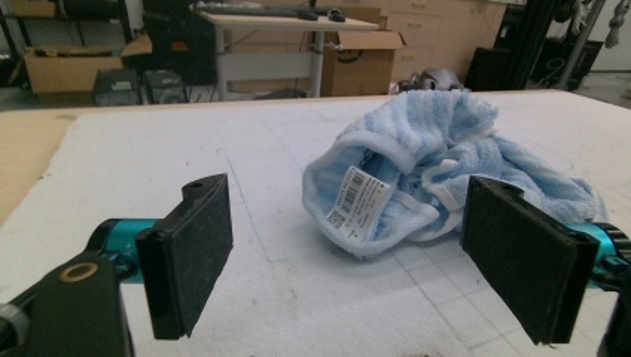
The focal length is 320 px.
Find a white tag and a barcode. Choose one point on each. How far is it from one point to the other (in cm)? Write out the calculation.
White tag: pixel (353, 214), depth ≈ 18.1 cm
Barcode: pixel (357, 177), depth ≈ 17.8 cm
Gap across the image ≈ 2.1 cm
Depth gap = 18.1 − 17.8 = 0.3 cm
Distance = √(gap across the image² + depth gap²) = √(2.1² + 0.3²) = 2.1 cm
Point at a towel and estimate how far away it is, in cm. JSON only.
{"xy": [384, 183], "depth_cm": 17.2}
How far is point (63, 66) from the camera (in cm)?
181.7
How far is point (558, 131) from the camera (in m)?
0.408
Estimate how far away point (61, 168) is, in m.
0.241
